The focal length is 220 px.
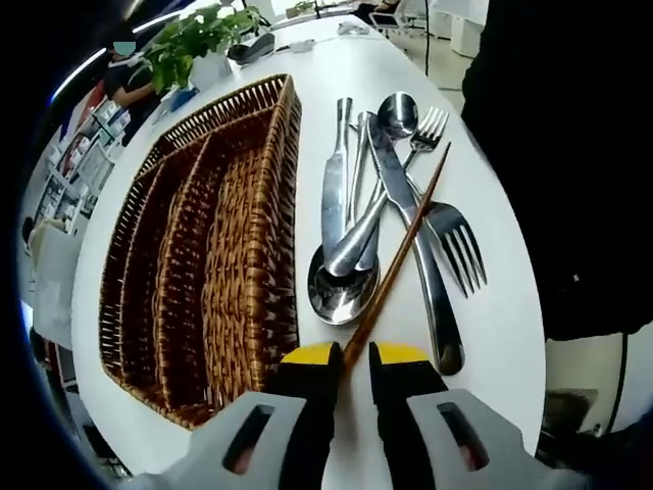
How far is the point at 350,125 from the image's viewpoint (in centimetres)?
20.0

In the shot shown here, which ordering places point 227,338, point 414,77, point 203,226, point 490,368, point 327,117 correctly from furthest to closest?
point 414,77
point 327,117
point 203,226
point 227,338
point 490,368

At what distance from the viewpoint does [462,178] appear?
15.7 centimetres

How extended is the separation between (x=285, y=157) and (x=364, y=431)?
20.9 centimetres

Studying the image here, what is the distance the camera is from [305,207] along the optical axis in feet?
0.547

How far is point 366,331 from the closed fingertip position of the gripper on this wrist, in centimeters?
1.5

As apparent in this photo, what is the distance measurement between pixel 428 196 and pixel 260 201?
0.380 ft

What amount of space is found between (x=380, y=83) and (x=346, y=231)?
24.4cm

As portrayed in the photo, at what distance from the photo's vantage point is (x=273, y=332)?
102 millimetres

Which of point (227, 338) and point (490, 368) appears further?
point (227, 338)

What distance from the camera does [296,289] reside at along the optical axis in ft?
0.468

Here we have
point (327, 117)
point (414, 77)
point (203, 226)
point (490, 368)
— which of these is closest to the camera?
point (490, 368)

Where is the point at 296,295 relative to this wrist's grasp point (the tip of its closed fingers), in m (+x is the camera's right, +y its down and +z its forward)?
(-0.032, -0.020, 0.017)

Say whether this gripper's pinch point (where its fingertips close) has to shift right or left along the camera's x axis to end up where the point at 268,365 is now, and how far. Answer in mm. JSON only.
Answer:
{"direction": "left", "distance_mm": 35}

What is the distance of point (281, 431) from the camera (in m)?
0.045

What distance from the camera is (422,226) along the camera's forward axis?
14.5 cm

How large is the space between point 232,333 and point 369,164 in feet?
0.568

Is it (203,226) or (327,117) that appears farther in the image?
(327,117)

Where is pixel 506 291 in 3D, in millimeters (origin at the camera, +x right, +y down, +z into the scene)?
(111, 28, 119)

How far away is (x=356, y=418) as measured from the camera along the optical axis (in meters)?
0.105

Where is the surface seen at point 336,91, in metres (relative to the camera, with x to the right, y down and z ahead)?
(-0.016, -0.220, 0.239)

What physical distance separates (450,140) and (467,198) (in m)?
0.072

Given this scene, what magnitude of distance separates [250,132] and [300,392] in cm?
22.3

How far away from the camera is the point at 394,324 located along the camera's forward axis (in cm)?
12.5

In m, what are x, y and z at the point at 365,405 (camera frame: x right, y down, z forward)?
(0.011, 0.095, 0.108)

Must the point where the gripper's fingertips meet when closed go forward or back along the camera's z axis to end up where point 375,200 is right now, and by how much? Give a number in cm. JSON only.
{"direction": "forward", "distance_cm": 3.3}

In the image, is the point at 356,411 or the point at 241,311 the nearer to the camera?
the point at 356,411
